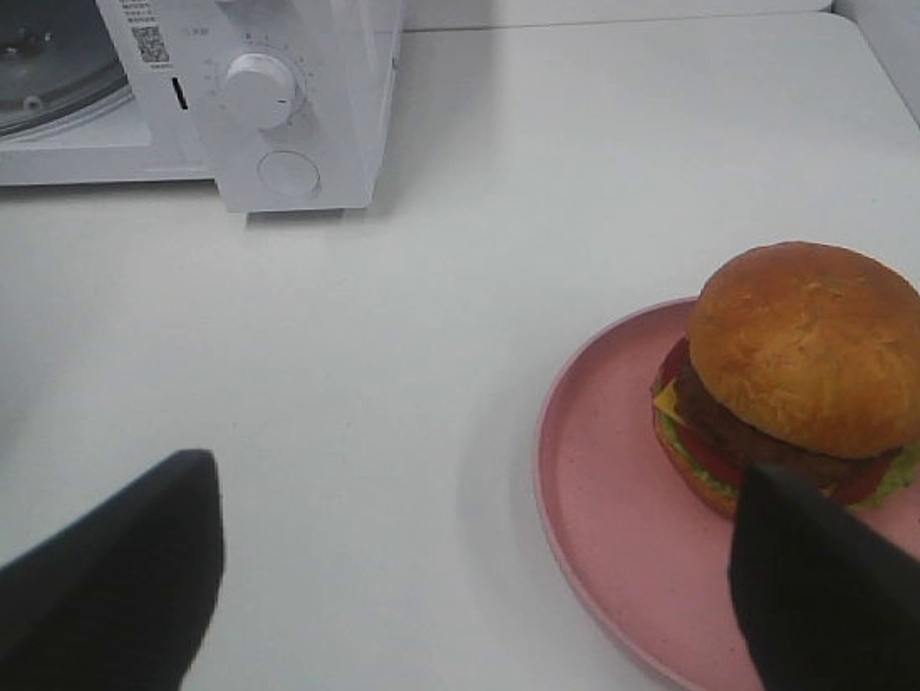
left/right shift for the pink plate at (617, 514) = 6 cm to the right
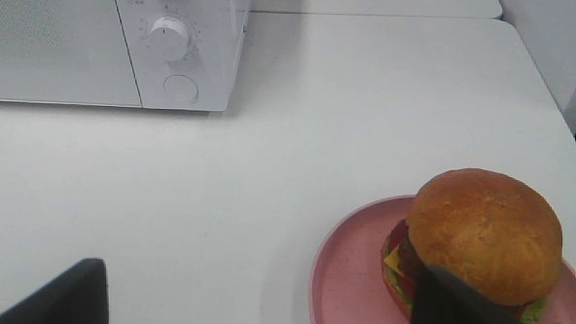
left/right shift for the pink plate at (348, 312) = 7 cm to the right
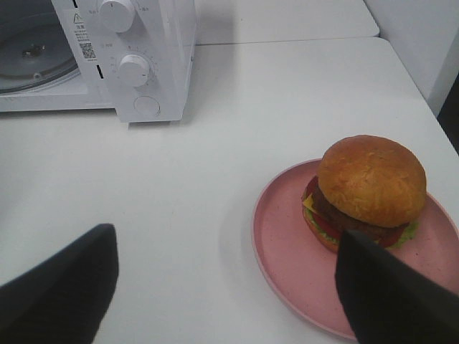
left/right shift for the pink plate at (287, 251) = 6 cm to the right
